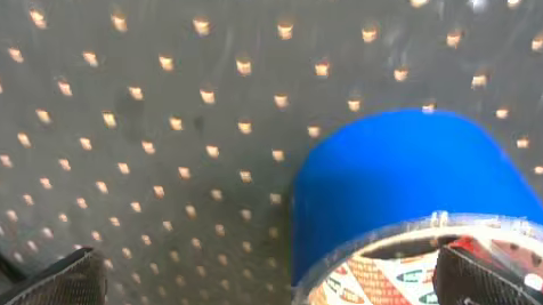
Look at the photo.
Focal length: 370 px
Operator: To hide the part of the pegboard at pixel 136,65, which half of the photo should you cover, the right or left?
Robot: left
Operator: After the wrist spins the camera 180 degrees about its viewing axis, where does the pegboard at pixel 136,65 appear, left or right?
Robot: right
